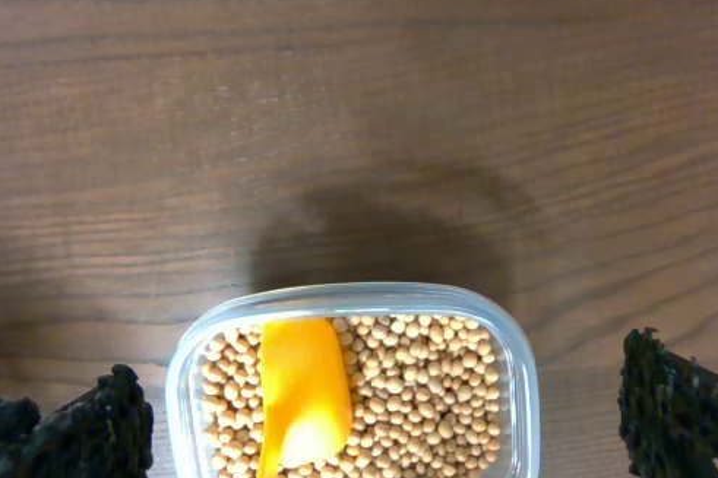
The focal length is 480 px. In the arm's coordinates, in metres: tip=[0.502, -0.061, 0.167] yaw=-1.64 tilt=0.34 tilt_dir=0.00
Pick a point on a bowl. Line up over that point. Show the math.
Bowl: at (320, 301)
Where the gripper would land: (374, 287)
Error right in the picture ≈ -0.023 m
Error up in the picture ≈ -0.006 m
Picture right, in the arm's axes = (cos(yaw), sin(yaw)) = (cos(-1.64), sin(-1.64)) = (-0.069, -0.998)
Picture up, in the arm's axes = (-sin(yaw), cos(yaw)) = (0.998, -0.069)
Move = error right · picture right + error up · picture up = -0.023 · (-0.069, -0.998) + (-0.006) · (0.998, -0.069) = (-0.004, 0.023) m
Goal = tip + move = (0.502, -0.061) + (-0.004, 0.023) = (0.498, -0.038) m
Length of the move = √((-0.004)² + 0.023²) = 0.023 m
Lined up before moving (within 0.02 m)? 0.023 ≥ 0.02, so no
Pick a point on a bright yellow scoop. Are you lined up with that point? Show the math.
Bright yellow scoop: at (304, 385)
Where the gripper would land: (374, 287)
Error right in the picture ≈ -0.028 m
Error up in the picture ≈ -0.038 m
Picture right, in the arm's axes = (cos(yaw), sin(yaw)) = (cos(-1.64), sin(-1.64)) = (-0.069, -0.998)
Picture up, in the arm's axes = (-sin(yaw), cos(yaw)) = (0.998, -0.069)
Move = error right · picture right + error up · picture up = -0.028 · (-0.069, -0.998) + (-0.038) · (0.998, -0.069) = (-0.036, 0.031) m
Goal = tip + move = (0.502, -0.061) + (-0.036, 0.031) = (0.466, -0.030) m
Length of the move = √((-0.036)² + 0.031²) = 0.048 m
Lined up (within 0.02 m)? 0.048 ≥ 0.02, so no
